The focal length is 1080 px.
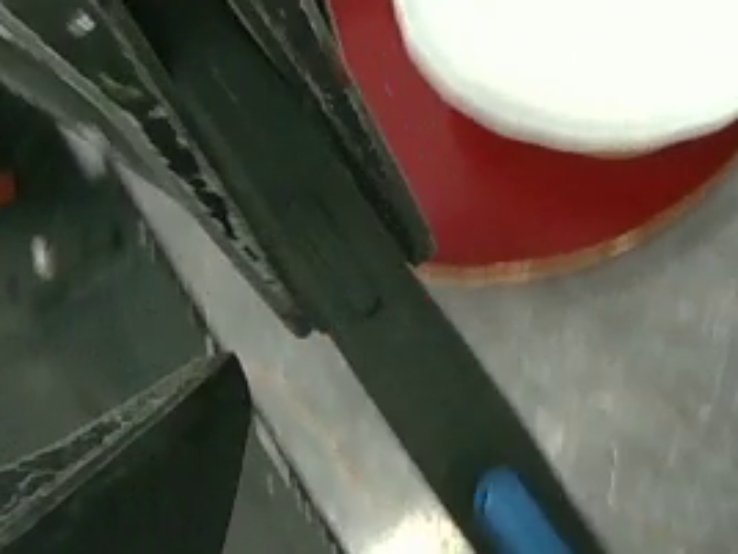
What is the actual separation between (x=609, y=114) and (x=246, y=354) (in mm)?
198

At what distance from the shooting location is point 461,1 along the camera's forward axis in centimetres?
48.8

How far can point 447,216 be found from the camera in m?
0.493

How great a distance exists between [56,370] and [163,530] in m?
0.426

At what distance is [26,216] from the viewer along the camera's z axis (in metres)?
0.566

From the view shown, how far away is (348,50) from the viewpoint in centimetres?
55.0

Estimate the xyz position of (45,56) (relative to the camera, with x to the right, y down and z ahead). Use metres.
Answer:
(-0.039, -0.027, 0.138)

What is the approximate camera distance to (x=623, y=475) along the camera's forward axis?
43.5 cm

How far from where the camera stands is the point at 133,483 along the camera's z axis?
4.53 inches

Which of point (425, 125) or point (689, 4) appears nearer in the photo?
point (689, 4)

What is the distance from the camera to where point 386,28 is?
1.799 feet

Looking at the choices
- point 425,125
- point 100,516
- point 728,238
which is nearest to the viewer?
point 100,516

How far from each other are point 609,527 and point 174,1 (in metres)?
0.338

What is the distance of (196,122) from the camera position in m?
0.143

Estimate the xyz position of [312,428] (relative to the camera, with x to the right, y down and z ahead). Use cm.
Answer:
(-2.3, 6.6, 48.5)

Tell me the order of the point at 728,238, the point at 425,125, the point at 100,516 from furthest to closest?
the point at 425,125
the point at 728,238
the point at 100,516

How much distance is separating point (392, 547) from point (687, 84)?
229 millimetres

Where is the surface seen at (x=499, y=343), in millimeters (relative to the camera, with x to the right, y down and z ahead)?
(58, 29, 475)

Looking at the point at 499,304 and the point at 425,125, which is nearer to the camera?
the point at 499,304

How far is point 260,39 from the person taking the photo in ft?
0.471

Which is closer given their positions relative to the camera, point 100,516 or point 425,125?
point 100,516

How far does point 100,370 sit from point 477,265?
0.603ft

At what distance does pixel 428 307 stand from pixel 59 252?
1.491 feet
